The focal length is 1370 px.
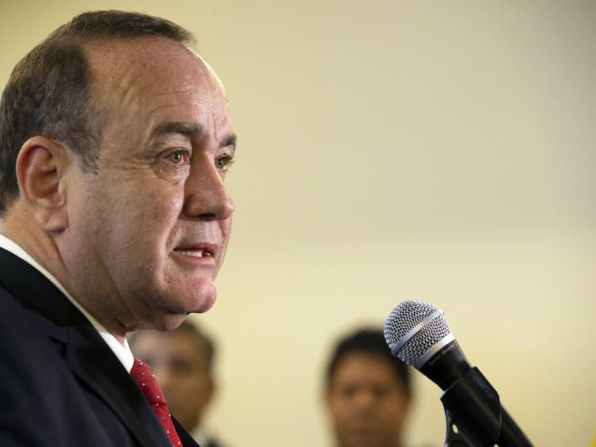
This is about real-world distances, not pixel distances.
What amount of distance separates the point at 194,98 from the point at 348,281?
6.44m

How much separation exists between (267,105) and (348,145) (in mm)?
622

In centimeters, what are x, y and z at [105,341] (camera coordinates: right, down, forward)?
(-34, 21, 238)

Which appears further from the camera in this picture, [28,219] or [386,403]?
[386,403]

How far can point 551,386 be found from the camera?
27.7 ft

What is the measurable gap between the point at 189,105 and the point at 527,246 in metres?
6.54

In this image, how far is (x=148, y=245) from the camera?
2.30 metres

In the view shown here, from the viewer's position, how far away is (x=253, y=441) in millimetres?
8630

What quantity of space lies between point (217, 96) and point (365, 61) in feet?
21.9

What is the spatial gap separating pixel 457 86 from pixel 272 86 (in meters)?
1.25

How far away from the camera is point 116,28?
254cm

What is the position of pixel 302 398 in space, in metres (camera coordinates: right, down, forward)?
(0.03, 1.10, 8.63)

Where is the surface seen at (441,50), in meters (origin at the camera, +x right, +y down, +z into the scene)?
(0.94, -1.14, 9.02)

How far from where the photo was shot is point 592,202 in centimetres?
872

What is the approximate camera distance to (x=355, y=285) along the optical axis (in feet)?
29.1

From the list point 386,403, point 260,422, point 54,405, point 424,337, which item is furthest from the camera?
point 260,422

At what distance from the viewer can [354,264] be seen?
8918mm

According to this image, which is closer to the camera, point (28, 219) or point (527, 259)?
point (28, 219)

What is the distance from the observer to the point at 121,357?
2.45 m

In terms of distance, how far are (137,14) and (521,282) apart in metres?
6.33

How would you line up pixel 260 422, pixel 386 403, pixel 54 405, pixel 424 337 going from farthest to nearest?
pixel 260 422, pixel 386 403, pixel 424 337, pixel 54 405

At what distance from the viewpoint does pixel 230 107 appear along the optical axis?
363 inches

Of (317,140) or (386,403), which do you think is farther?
(317,140)
